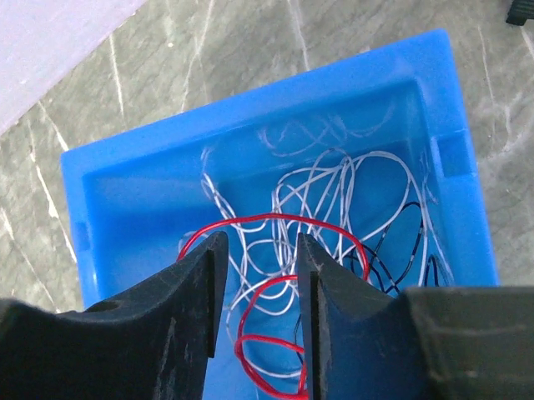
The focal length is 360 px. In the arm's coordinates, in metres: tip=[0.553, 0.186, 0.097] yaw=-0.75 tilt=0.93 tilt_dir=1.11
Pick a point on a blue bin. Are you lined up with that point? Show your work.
Blue bin: pixel (383, 96)
Going straight down, the gripper lands at: (317, 229)
Offset right in the picture: about 0.051 m
Offset up in the picture: about 0.051 m
Picture right, in the arm's axes = (cos(yaw), sin(yaw)) = (cos(-0.75), sin(-0.75)) = (0.732, -0.682)
Picture up, in the arm's axes = (-sin(yaw), cos(yaw)) = (0.682, 0.732)
Move = offset right * picture right + offset up * picture up = 0.051 * (0.732, -0.682) + 0.051 * (0.682, 0.732) = (0.072, 0.003) m
New position = tip + move = (0.553, 0.186) + (0.072, 0.003) = (0.625, 0.189) m
Distance to move = sqrt(0.072^2 + 0.003^2) = 0.072 m
Lined up (within 0.02 m)? 0.072 >= 0.02, so no
